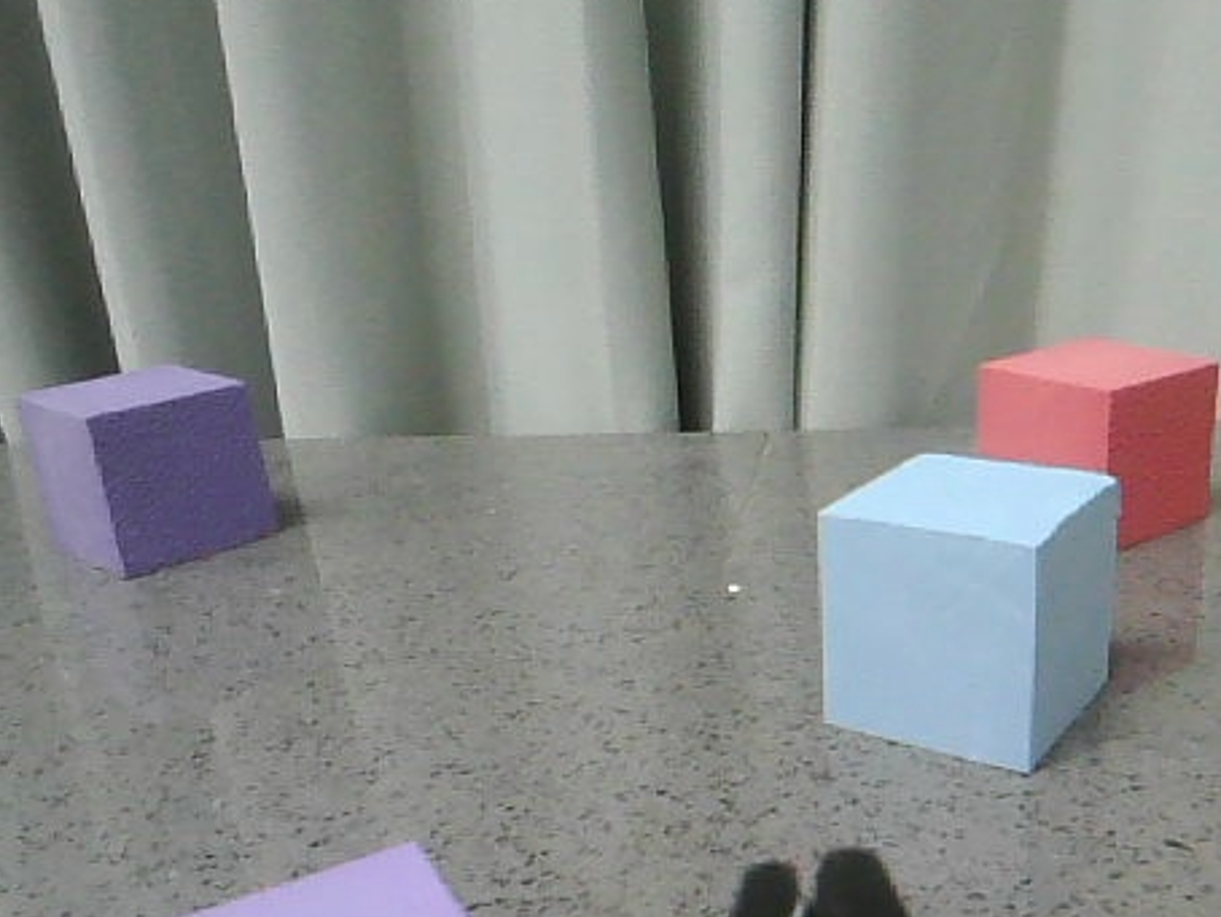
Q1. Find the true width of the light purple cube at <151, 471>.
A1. 8.1 centimetres

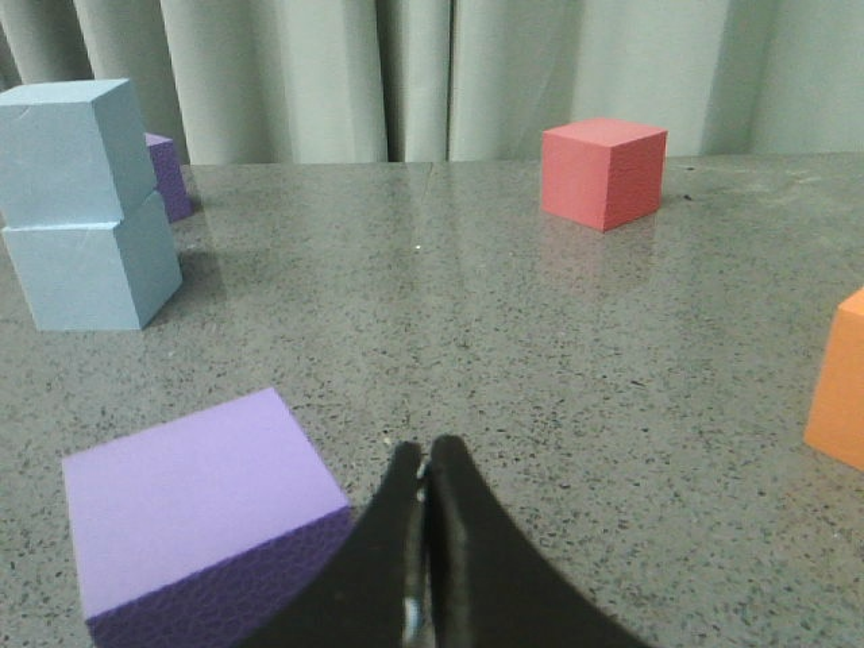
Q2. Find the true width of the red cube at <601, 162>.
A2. 8.3 centimetres

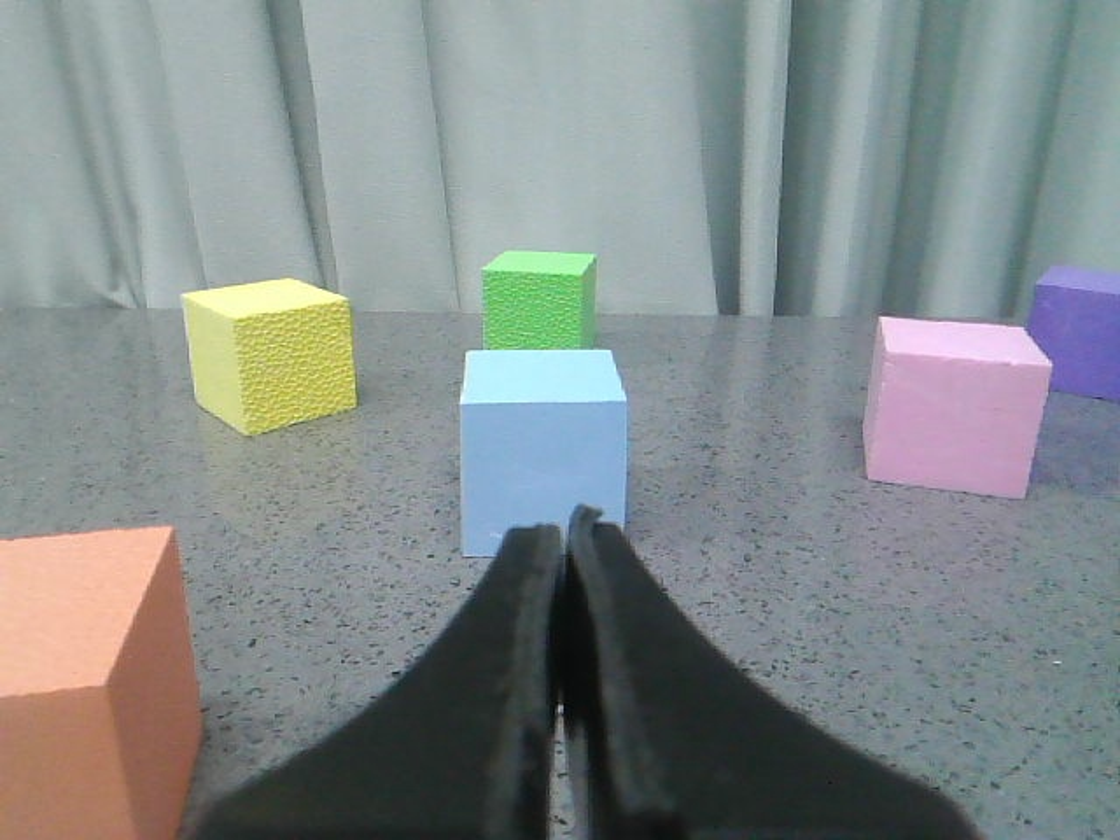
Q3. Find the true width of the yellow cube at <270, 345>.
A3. 8.3 centimetres

